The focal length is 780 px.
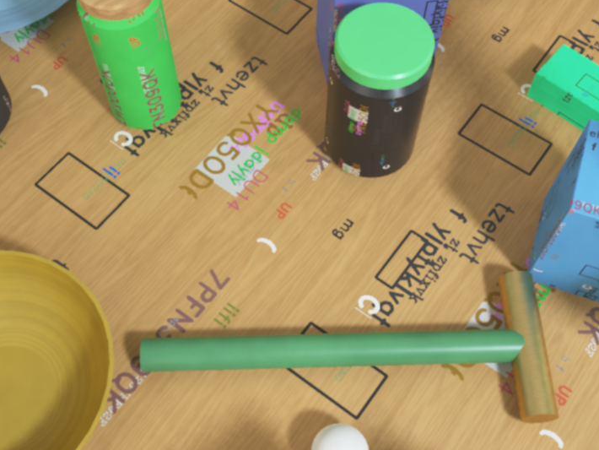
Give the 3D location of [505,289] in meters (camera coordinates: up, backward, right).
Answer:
(-0.049, -0.601, 0.158)

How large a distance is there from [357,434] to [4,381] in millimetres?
264

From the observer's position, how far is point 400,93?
22.29 inches

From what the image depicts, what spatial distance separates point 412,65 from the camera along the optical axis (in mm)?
555

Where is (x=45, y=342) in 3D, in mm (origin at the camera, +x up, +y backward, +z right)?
(-89, -593, -192)

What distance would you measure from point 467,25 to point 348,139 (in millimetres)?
214

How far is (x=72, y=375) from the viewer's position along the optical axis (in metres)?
0.579

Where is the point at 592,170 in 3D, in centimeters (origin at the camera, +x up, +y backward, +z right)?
(3.8, -54.0, 20.2)

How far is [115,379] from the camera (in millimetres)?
586

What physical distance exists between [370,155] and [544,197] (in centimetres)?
15.6

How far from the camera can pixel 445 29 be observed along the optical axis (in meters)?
0.748

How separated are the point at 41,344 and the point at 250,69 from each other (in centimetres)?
30.7

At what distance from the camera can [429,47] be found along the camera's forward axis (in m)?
0.563

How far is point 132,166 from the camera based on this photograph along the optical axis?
67.3 cm

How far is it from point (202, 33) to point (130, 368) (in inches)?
13.00

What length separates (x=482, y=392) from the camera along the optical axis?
1.916ft

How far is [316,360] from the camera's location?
0.573 metres
